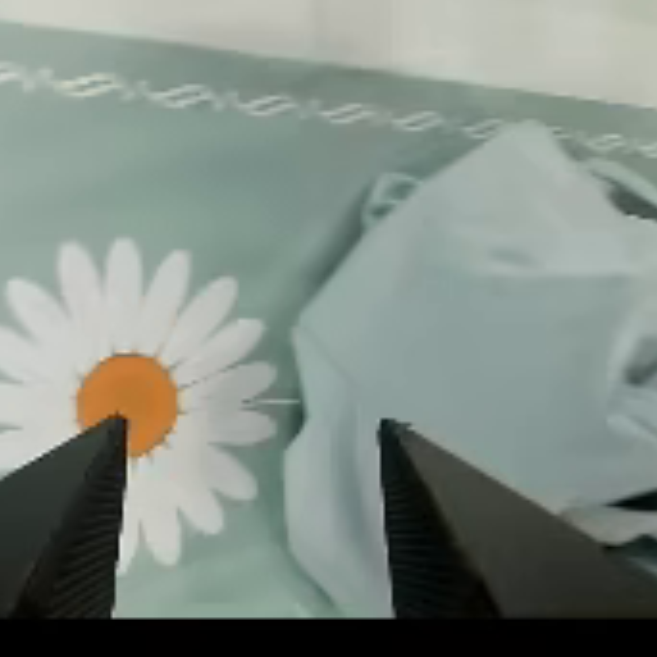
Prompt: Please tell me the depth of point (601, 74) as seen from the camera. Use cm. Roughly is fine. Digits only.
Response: 43

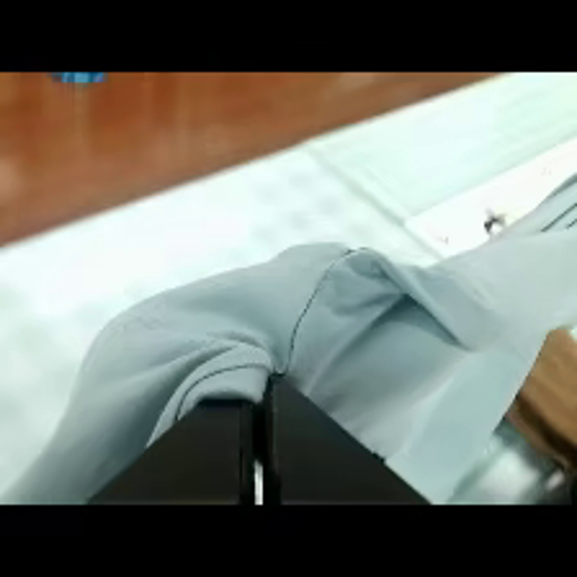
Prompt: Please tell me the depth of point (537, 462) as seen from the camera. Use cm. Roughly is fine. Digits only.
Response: 79

